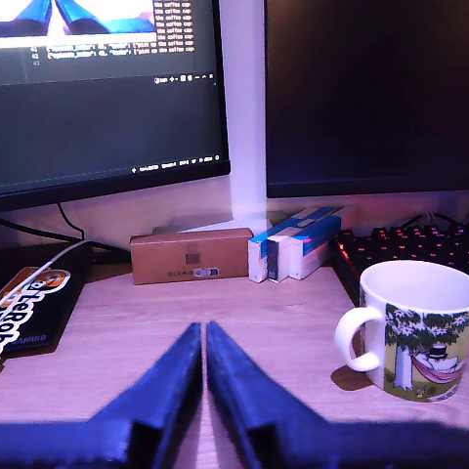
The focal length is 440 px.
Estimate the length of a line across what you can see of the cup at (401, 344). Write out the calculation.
Physical size ≈ 10.5 cm
Endpoints: (386, 390), (429, 263)
Size in pixels = sqrt((429 - 386)^2 + (390 - 263)^2) = 134 px
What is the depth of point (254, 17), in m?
0.48
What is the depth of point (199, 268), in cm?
53.8
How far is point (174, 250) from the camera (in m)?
0.53
